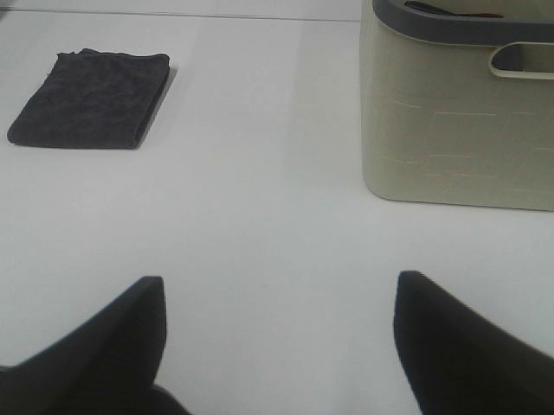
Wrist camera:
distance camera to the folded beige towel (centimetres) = no folded beige towel in view
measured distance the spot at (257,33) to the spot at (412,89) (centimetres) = 39
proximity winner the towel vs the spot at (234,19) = towel
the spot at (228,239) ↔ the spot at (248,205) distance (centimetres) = 4
